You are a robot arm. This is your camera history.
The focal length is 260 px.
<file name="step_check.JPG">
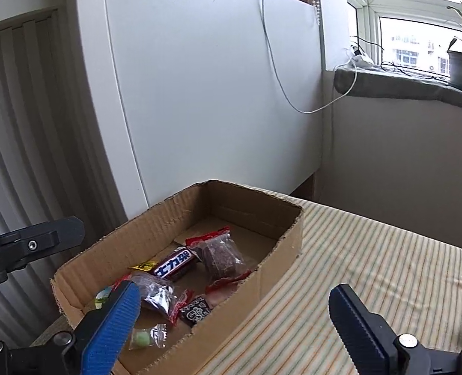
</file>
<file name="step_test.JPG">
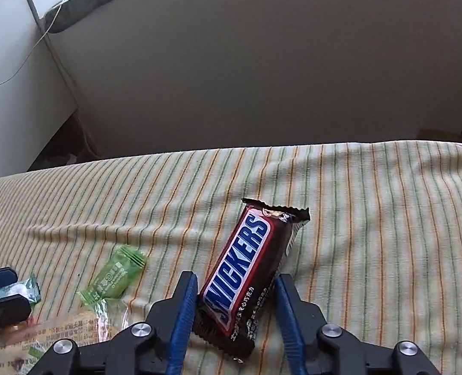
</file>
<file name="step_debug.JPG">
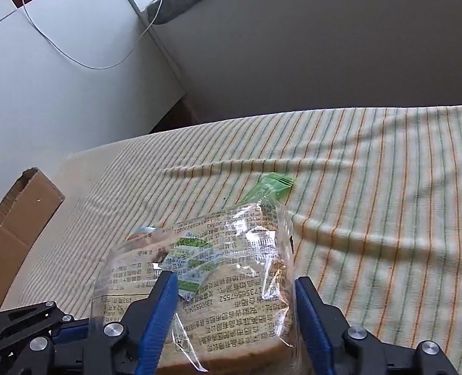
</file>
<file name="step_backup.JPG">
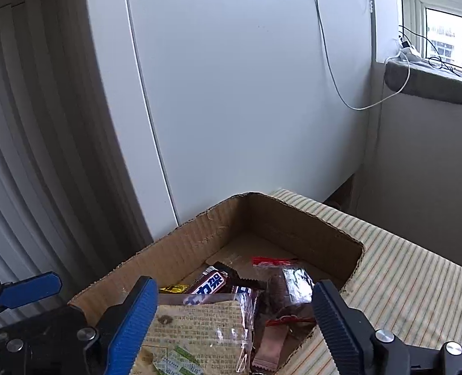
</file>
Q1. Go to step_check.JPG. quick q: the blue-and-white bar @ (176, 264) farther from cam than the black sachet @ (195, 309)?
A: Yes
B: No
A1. A: Yes

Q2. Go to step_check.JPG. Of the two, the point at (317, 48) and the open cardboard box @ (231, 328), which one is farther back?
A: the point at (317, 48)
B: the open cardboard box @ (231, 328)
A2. A: the point at (317, 48)

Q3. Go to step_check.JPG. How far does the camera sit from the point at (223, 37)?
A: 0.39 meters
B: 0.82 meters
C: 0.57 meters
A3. A: 0.39 meters

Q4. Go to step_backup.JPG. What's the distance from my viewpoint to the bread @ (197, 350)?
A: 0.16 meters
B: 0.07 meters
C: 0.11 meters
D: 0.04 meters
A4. A: 0.16 meters

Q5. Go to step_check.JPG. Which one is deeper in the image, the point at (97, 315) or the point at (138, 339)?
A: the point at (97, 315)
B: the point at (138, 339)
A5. B: the point at (138, 339)

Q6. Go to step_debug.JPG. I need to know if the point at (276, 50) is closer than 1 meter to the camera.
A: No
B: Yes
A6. B: Yes

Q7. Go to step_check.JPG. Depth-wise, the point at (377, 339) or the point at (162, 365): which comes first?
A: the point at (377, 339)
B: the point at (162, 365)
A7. A: the point at (377, 339)

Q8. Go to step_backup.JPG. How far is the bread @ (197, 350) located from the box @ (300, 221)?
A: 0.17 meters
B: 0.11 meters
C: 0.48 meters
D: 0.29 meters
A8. A: 0.17 meters

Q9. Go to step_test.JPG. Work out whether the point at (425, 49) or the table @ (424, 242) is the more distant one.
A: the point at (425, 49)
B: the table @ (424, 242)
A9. A: the point at (425, 49)

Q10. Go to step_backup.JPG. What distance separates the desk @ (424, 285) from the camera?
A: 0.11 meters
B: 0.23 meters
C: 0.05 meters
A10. B: 0.23 meters

